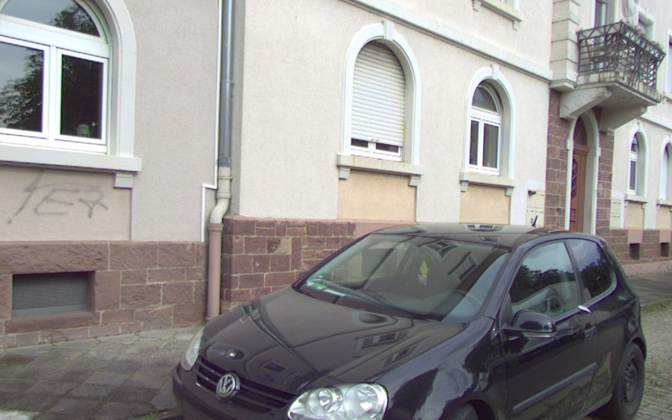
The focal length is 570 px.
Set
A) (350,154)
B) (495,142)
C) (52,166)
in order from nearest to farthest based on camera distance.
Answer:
(52,166)
(350,154)
(495,142)

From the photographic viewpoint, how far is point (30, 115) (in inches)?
383

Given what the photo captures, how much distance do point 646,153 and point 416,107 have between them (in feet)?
35.2

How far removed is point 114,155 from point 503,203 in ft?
25.4

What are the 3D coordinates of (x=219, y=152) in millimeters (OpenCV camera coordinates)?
(-1363, -644, 6548)

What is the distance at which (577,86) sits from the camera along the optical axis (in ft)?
41.0

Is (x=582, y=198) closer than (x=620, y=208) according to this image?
Yes

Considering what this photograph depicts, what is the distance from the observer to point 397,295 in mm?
4973

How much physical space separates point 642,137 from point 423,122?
1042 cm

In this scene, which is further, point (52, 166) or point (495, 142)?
point (495, 142)

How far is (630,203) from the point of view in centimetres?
1594

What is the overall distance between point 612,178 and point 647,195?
238cm

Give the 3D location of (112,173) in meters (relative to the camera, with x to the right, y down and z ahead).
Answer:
(-2.30, -0.36, 5.60)

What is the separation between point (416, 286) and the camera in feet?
15.9

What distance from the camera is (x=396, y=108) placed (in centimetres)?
879

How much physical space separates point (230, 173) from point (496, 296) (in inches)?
134

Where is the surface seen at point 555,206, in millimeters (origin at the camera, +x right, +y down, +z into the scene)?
(4477, -52, 12534)

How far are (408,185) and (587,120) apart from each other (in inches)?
279

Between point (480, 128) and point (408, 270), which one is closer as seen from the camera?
point (408, 270)

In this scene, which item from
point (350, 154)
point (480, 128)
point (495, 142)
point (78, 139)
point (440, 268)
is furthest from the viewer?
point (495, 142)

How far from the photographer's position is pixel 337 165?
25.2 ft

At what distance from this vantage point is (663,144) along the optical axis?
17590 mm

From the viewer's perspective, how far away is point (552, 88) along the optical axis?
12.3m
